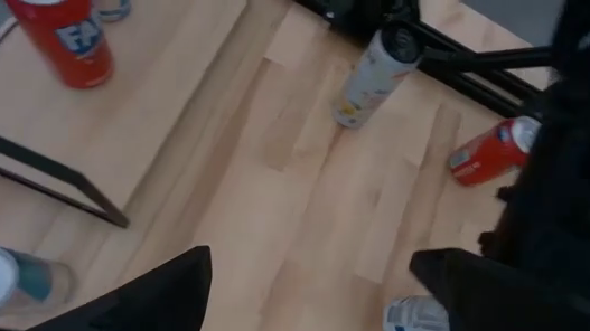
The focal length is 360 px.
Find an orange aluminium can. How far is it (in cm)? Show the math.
Position in the image: (496, 151)
Opposite edges: (486, 132), (508, 169)
Size in the image = sqrt((508 - 486)^2 + (169 - 132)^2) = 43 px
Actual size ≈ 5.6 cm
Depth = focal length * actual size / size in the image = 360 * 5.6 / 43 = 46.9 cm
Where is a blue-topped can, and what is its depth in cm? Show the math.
Position in the image: (1, 281)
Opposite edges: (7, 249), (7, 313)
Size in the image = 313 - 249 = 64 px
Actual size ≈ 4.8 cm
Depth = focal length * actual size / size in the image = 360 * 4.8 / 64 = 27.0 cm
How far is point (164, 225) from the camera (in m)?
0.426
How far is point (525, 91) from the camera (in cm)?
62.1
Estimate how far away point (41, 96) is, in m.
0.381
